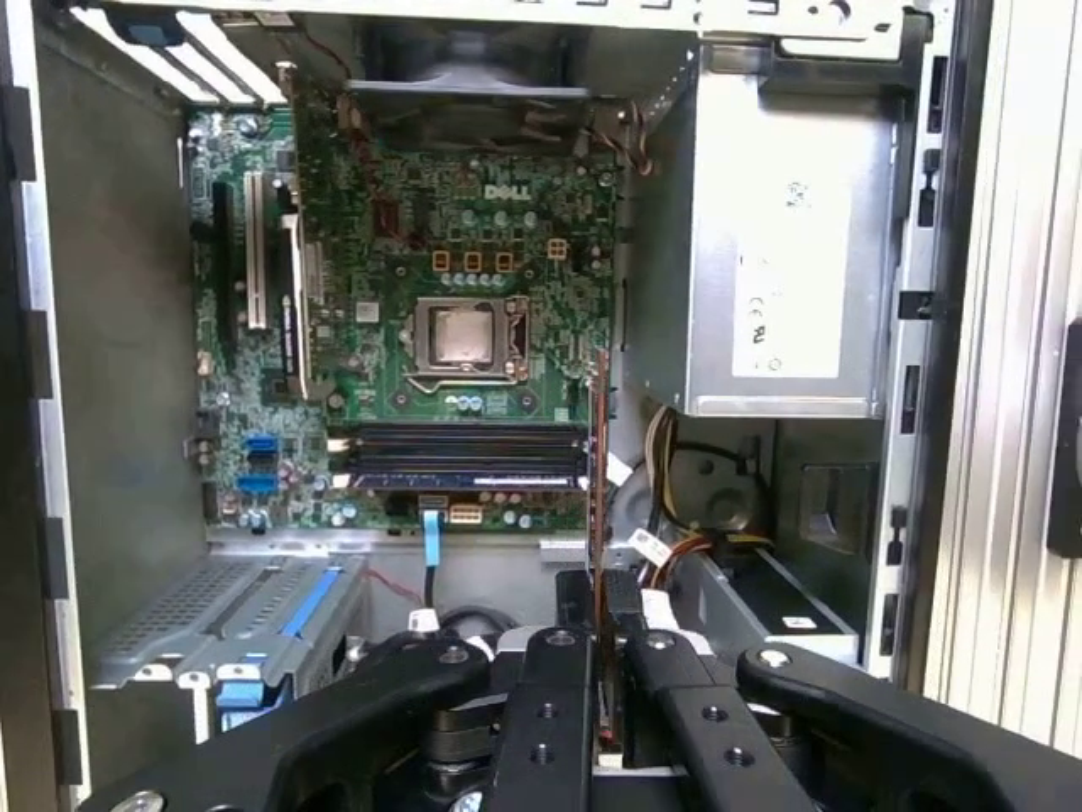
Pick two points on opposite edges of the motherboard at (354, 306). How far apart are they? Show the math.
Real size ≈ 24.3 cm
Endpoints: (197, 307), (611, 305)
Apparent size = √((611 - 197)² + (307 - 305)²) = 414 px
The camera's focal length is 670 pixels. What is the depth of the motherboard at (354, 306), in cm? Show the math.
Depth = focal length × real size / apparent size = 670 × 24.3 / 414 = 39.3 cm
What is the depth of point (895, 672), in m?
0.272
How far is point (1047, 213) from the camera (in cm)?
42.0
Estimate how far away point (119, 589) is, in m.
0.317
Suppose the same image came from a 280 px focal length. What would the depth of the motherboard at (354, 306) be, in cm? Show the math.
Depth = focal length × real size / apparent size = 280 × 24.3 / 414 = 16.4 cm
